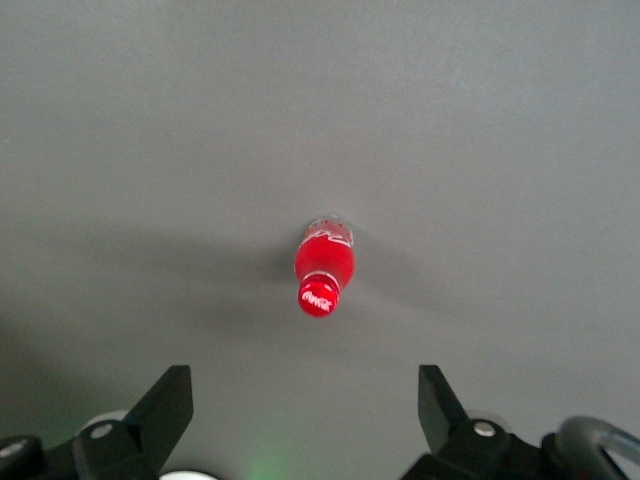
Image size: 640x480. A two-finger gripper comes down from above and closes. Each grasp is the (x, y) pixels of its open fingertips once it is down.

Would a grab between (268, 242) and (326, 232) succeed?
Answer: No

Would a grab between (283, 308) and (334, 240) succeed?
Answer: Yes

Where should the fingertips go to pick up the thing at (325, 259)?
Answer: [[288, 273], [355, 279]]

